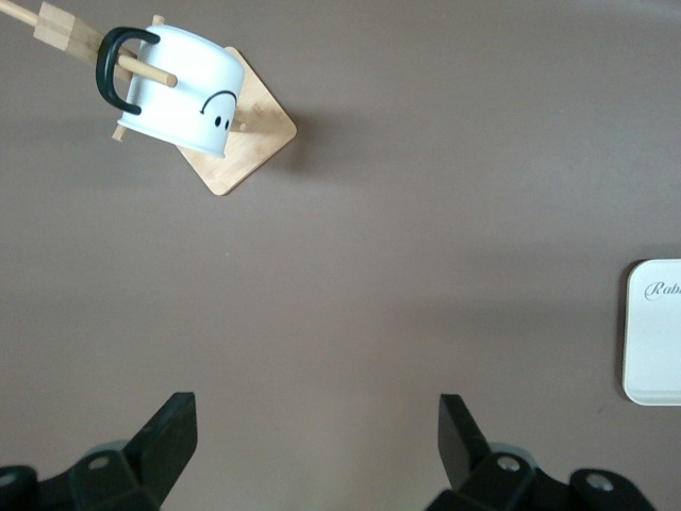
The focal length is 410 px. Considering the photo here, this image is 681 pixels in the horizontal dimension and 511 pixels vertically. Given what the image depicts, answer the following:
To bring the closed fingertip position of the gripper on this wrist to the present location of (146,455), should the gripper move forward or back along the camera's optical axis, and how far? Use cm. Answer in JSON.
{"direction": "back", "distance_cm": 4.9}

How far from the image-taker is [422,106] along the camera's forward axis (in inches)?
23.49

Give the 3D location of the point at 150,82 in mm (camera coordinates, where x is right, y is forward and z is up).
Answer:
(-152, 322, 139)

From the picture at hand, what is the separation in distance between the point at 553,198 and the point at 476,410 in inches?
13.55

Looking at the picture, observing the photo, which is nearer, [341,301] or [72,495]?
[72,495]

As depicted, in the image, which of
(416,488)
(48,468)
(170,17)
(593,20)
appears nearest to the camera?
(593,20)

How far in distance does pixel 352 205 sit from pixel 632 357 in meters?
0.472

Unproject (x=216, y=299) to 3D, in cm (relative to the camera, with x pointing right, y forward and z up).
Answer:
(-20.4, 66.0, -6.4)

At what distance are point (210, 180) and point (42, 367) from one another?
44.4 centimetres

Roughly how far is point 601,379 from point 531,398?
108mm

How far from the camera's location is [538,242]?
607mm

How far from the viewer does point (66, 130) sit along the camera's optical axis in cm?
64.5

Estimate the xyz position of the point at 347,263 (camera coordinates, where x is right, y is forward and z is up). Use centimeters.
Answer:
(0.5, 63.5, -0.5)

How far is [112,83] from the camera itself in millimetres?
308

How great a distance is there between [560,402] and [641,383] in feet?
0.384

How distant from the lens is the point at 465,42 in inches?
22.86

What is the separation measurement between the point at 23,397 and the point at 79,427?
0.109 metres

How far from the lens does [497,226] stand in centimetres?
60.9

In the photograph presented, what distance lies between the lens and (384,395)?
0.656m

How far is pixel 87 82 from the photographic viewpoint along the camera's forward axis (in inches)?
24.90

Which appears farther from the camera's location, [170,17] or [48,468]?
[48,468]

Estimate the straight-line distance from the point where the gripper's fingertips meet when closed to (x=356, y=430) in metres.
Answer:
0.548

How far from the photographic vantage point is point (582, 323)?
0.616 m

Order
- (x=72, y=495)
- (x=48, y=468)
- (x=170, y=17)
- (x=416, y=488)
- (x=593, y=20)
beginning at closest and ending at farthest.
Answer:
1. (x=72, y=495)
2. (x=593, y=20)
3. (x=170, y=17)
4. (x=416, y=488)
5. (x=48, y=468)

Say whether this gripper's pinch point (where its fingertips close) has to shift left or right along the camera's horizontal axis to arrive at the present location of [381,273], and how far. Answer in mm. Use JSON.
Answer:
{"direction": "right", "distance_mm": 68}

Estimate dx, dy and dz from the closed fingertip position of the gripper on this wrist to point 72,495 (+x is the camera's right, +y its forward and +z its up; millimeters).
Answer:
(-54, -67, 6)
